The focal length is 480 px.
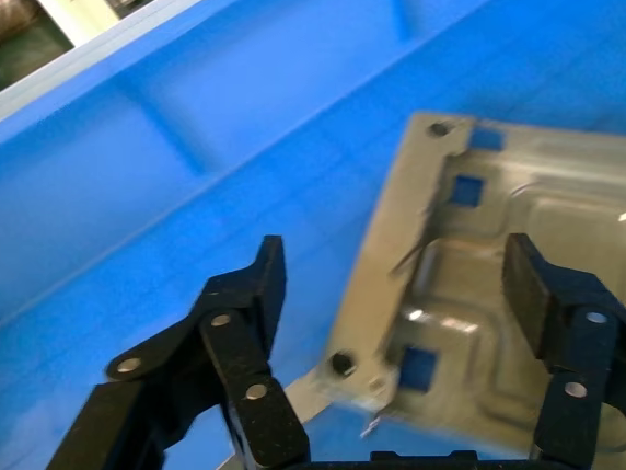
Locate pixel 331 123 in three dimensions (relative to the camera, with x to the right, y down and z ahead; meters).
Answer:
(0.014, -0.081, 0.344)

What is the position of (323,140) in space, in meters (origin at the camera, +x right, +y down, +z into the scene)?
(0.008, -0.066, 0.337)

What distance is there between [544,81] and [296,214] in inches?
7.42

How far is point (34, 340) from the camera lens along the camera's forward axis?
330 millimetres

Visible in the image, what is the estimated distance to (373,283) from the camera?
232mm

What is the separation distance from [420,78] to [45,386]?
1.048ft

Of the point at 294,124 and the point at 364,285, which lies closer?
the point at 364,285

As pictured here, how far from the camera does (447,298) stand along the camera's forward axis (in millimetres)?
237

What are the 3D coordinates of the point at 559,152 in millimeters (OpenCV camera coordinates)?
(140, -47, 256)

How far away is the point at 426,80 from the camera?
1.104 feet

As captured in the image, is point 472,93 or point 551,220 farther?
point 472,93

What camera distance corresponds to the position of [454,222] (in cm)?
25.7

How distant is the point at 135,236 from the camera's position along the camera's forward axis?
1.141ft

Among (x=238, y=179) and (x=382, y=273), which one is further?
(x=238, y=179)

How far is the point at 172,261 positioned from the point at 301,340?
0.113m

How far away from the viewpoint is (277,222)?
31.3 centimetres

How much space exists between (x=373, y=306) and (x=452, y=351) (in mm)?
43

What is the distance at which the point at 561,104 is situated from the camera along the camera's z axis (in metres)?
0.291

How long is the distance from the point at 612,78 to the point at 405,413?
0.249 meters

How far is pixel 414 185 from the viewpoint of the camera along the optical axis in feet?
0.833

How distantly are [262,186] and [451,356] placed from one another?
0.578 ft
